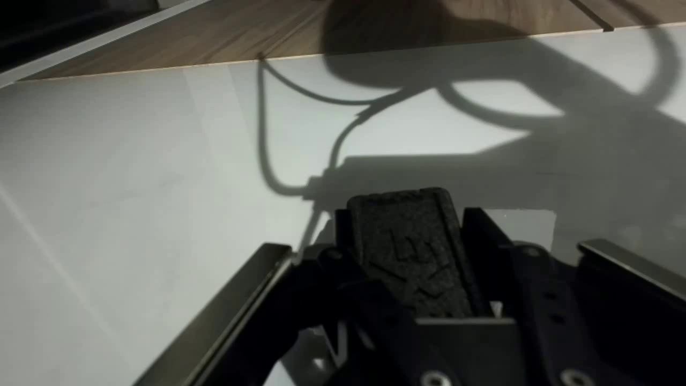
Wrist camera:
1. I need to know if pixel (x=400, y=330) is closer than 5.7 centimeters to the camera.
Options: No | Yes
No
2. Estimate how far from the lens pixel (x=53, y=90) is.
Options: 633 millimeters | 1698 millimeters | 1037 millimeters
633 millimeters
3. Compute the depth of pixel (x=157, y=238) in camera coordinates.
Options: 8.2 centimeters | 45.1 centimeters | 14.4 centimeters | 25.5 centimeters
25.5 centimeters
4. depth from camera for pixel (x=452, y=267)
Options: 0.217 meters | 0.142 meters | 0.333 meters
0.142 meters
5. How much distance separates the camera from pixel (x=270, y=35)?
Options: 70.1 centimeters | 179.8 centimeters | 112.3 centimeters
70.1 centimeters
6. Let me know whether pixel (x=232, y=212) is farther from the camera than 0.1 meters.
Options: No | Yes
Yes
